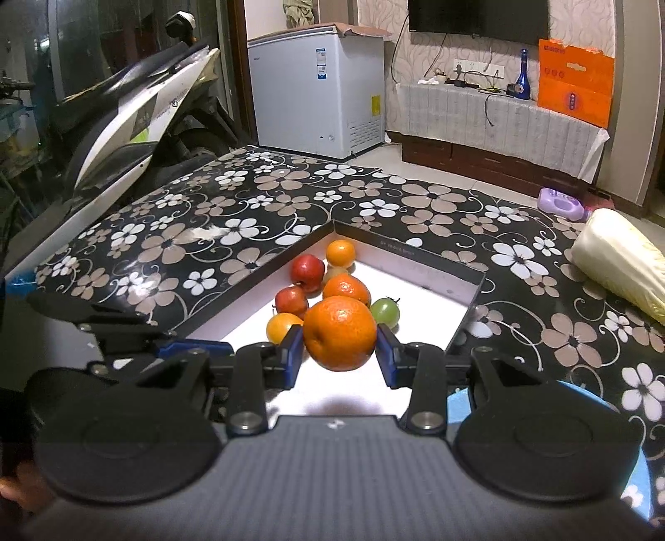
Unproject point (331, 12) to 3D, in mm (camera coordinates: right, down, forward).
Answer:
(-50, -1877, 1838)

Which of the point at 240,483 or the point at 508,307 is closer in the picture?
the point at 240,483

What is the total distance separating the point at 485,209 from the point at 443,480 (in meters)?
0.454

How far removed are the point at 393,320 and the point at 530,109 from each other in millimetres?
1546

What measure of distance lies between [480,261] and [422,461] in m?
0.324

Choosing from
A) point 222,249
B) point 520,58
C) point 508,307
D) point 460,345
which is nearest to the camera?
point 460,345

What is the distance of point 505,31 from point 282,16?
1.663 m

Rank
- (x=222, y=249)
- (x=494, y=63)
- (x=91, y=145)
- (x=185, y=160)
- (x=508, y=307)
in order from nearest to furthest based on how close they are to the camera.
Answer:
(x=508, y=307)
(x=222, y=249)
(x=91, y=145)
(x=185, y=160)
(x=494, y=63)

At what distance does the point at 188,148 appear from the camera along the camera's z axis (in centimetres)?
120.6

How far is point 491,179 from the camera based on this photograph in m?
1.550

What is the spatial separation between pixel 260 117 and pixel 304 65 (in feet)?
1.995

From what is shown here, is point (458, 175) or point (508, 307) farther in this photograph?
point (458, 175)

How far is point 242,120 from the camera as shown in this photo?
214.8 centimetres

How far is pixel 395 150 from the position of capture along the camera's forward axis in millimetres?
2080

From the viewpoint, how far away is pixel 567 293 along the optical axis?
0.274 m

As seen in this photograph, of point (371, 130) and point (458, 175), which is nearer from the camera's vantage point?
point (458, 175)

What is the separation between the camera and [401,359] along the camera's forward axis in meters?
0.101

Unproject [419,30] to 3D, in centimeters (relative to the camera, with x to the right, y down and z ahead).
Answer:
(54.2, -149.9, 160.0)

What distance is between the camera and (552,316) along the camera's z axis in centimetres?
25.2

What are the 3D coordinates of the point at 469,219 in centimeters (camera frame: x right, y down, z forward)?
(18.5, -5.1, 40.6)

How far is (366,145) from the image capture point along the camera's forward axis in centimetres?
203.6

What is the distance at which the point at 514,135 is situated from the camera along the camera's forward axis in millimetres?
1335

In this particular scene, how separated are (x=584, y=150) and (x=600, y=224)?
1369 mm
